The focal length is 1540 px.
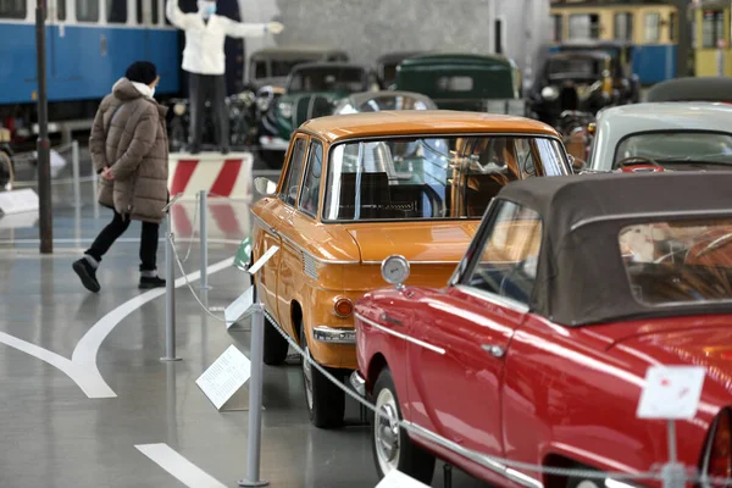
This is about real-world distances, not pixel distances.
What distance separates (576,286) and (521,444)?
0.56 m

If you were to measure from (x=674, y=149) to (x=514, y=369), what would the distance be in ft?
20.8

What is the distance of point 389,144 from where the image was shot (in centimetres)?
838

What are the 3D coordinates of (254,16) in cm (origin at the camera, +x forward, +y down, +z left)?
(3569, -529, 260)

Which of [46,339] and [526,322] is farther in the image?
[46,339]

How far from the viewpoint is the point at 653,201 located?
541 cm

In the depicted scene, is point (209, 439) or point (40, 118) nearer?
point (209, 439)

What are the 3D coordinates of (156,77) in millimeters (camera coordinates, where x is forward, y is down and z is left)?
(12859, -1395, 1753)

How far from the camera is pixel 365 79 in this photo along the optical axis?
90.9 ft

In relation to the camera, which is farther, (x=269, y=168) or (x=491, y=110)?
(x=269, y=168)

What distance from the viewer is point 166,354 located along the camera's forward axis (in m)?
9.99

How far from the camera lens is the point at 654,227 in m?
5.41

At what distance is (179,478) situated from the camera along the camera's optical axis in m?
7.02

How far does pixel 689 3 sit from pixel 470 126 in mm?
55403

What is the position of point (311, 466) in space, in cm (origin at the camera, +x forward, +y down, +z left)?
(723, 105, 26)

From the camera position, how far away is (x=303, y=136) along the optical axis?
912 centimetres

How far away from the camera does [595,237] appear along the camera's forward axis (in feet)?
17.2

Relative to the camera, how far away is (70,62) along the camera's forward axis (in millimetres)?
28078

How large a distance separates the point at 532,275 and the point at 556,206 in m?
0.26

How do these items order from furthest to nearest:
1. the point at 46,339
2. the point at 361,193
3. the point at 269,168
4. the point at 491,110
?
1. the point at 269,168
2. the point at 491,110
3. the point at 46,339
4. the point at 361,193

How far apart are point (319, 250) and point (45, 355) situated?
326 cm

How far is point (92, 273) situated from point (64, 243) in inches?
134

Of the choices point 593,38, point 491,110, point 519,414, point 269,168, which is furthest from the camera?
point 593,38
